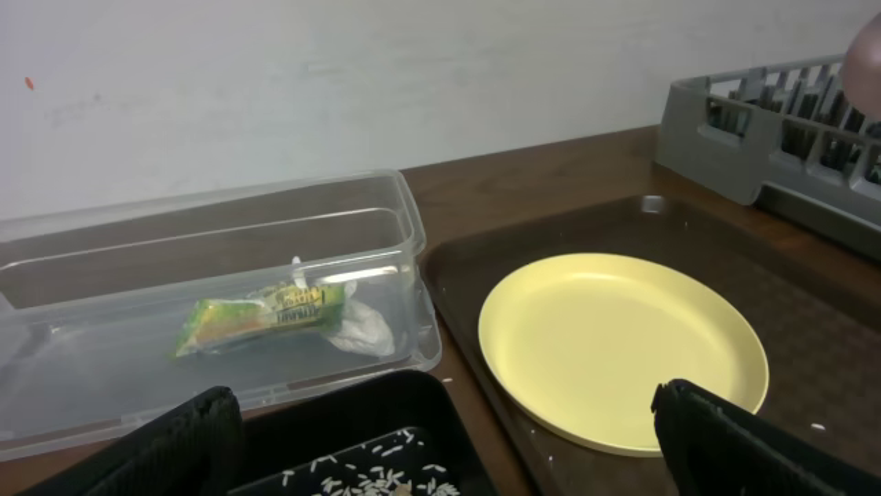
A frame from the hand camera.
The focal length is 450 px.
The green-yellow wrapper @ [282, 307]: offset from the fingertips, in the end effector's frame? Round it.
Left 0.12 m, down 0.11 m and forward 0.20 m.
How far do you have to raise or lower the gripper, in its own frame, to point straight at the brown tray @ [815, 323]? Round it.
Down 0.12 m.
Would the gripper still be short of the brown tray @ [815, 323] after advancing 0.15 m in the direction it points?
Yep.
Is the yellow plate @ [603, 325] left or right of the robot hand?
Right.
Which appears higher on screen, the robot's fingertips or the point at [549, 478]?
The robot's fingertips.
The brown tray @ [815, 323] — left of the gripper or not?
Nope.
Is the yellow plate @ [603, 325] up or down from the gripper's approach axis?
Down.
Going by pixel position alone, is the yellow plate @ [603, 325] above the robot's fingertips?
Yep.
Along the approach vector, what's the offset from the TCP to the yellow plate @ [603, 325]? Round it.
0.21 m.
